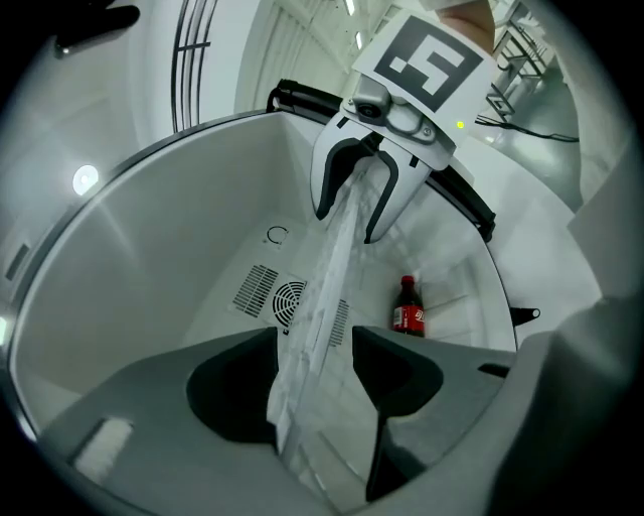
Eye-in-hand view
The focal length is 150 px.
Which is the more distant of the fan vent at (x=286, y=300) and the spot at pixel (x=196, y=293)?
The fan vent at (x=286, y=300) sits farther back.
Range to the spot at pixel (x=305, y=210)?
Around 31.0 cm.
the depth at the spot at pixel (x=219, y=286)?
About 22.5 cm.
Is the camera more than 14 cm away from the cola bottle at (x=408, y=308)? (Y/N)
Y
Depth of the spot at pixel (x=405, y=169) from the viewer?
It's roughly 11.0 cm from the lens.
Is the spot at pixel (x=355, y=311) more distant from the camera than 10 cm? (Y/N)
Y
